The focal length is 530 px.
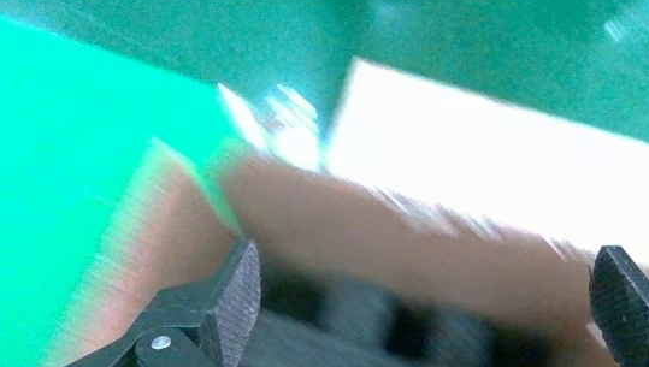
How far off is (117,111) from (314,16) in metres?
0.213

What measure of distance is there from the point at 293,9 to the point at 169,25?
126 mm

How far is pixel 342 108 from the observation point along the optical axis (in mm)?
519

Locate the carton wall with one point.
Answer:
(400, 237)

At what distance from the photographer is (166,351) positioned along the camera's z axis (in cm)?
10.0

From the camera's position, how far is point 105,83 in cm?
53.5

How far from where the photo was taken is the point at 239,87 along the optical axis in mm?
538

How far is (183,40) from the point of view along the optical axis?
0.563m

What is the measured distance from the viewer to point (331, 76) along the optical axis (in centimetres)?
53.4

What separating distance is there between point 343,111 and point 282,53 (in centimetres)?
9.0

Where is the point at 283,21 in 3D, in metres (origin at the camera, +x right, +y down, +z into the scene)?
(-0.039, -0.165, 0.563)

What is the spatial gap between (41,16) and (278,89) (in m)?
0.256

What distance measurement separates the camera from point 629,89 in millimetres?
504

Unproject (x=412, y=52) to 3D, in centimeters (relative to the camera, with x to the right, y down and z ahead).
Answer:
(9.1, -13.2, 53.8)

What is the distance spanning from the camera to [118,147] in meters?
0.508
